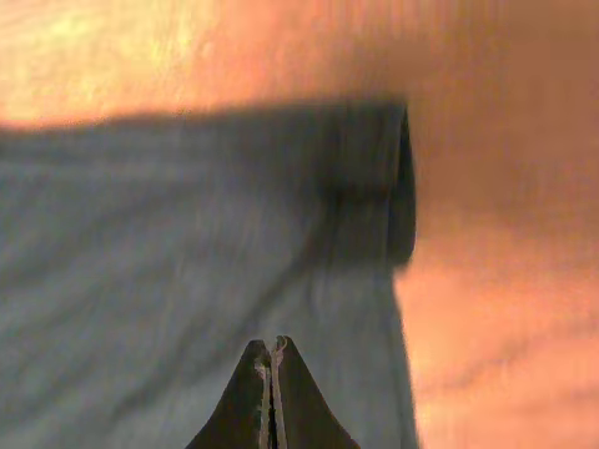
In this image, the depth of the point at (529, 348) is roughly 15.7 centimetres.
The actual distance between the point at (529, 348) and the point at (335, 250) is close to 8.0 centimetres.
The depth at the point at (313, 172) is 16.2 centimetres.
